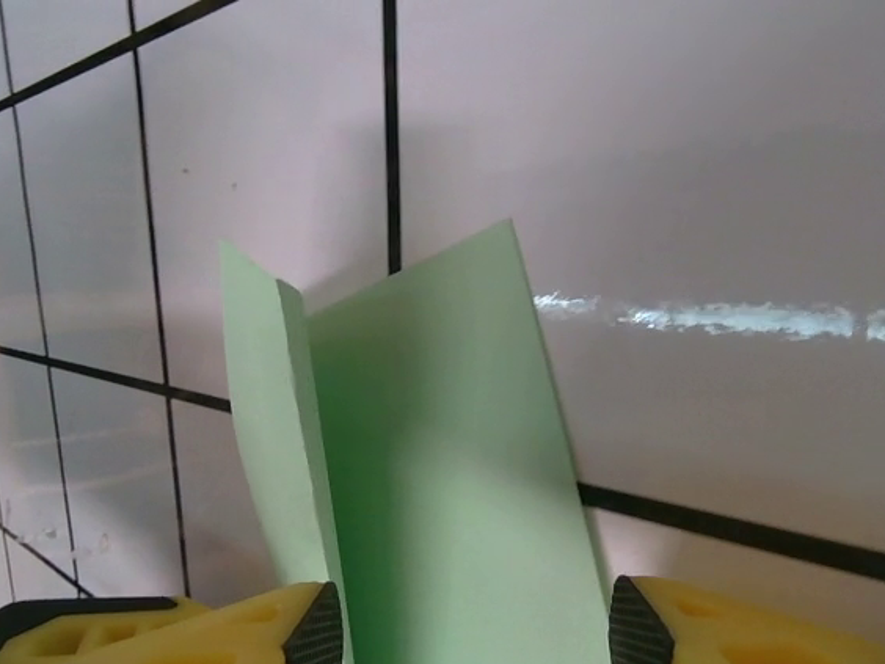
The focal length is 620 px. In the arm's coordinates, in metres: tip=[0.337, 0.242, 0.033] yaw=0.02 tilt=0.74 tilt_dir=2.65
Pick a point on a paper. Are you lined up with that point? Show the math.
Paper: at (474, 595)
Spot straight below the gripper: (554, 562)
Error right in the image ≈ -0.018 m
Error up in the image ≈ -0.012 m
Image right, in the arm's axes = (cos(yaw), sin(yaw)) = (cos(0.02), sin(0.02)) = (1.000, 0.020)
Image up, in the arm's axes = (-sin(yaw), cos(yaw)) = (-0.020, 1.000)
Move = error right × image right + error up × image up = -0.018 × (1.000, 0.020) + (-0.012) × (-0.020, 1.000) = (-0.018, -0.012) m
Target = tip + move = (0.337, 0.242) + (-0.018, -0.012) = (0.319, 0.230) m
Distance to move = √((-0.018)² + (-0.012)²) = 0.022 m
Lined up (within 0.02 m)? 0.022 ≥ 0.02, so no
